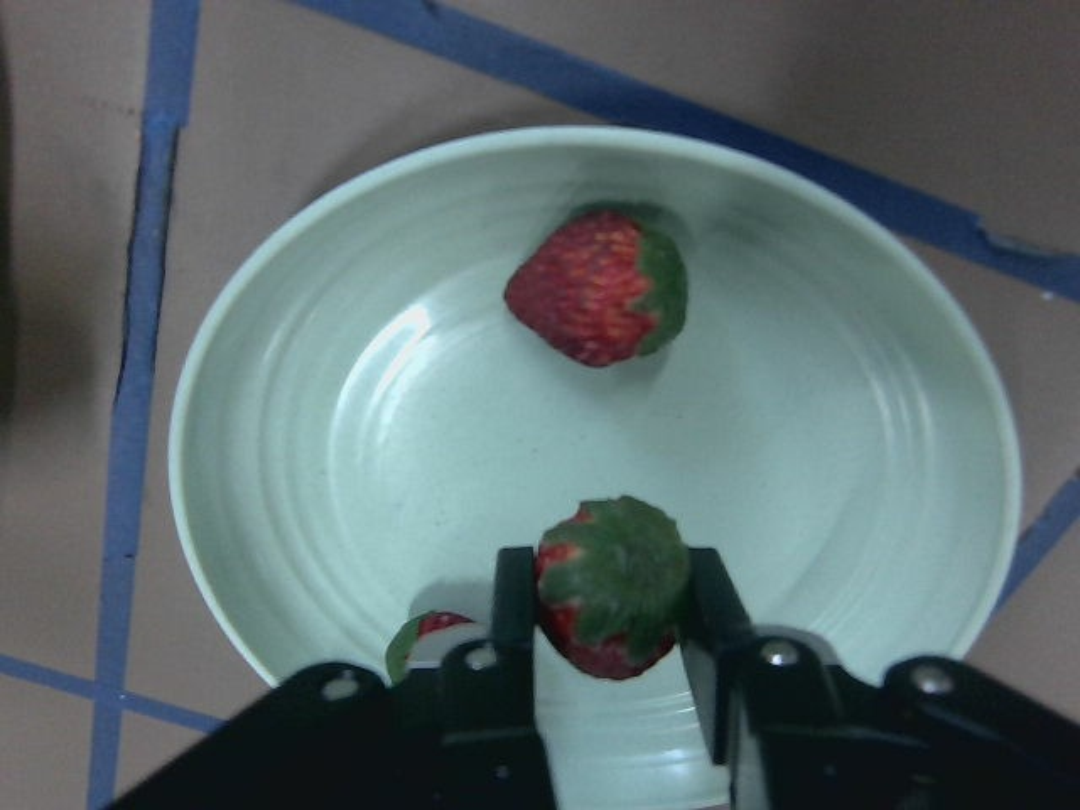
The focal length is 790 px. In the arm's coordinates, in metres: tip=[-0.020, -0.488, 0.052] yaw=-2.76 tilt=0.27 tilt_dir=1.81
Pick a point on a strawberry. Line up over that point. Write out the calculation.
Strawberry: pixel (613, 588)
Spot straight below the gripper: (610, 594)
Gap right in the image ≈ 0.000 m
Gap up in the image ≈ 0.021 m
Image right, in the arm's axes = (cos(yaw), sin(yaw)) = (cos(-2.76), sin(-2.76)) = (-0.928, -0.372)
Image up, in the arm's axes = (-sin(yaw), cos(yaw)) = (0.372, -0.928)
Move = gap right · image right + gap up · image up = 0.000 · (-0.928, -0.372) + 0.021 · (0.372, -0.928) = (0.008, -0.019) m
New position = tip + move = (-0.020, -0.488) + (0.008, -0.019) = (-0.012, -0.507) m
Length of the move = √(0.008² + (-0.019)²) = 0.021 m
Lined up to begin with (within 0.02 m)? 0.021 ≥ 0.02, so no
